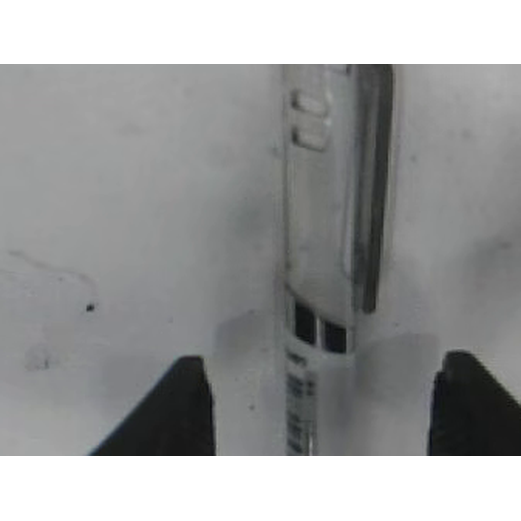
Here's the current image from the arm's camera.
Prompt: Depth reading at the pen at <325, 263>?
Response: Roughly 112 mm.

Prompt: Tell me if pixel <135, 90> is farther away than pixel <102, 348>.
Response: No.

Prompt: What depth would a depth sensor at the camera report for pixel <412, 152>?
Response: Roughly 113 mm.

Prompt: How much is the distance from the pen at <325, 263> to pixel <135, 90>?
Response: Roughly 38 mm.

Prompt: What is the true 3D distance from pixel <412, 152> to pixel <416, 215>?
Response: Roughly 10 mm.

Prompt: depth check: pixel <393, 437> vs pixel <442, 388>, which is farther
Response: Pixel <393, 437>.

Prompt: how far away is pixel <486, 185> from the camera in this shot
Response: Roughly 114 mm.

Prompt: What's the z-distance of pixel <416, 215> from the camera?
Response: Roughly 117 mm.

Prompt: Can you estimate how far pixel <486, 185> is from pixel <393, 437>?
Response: Roughly 49 mm.

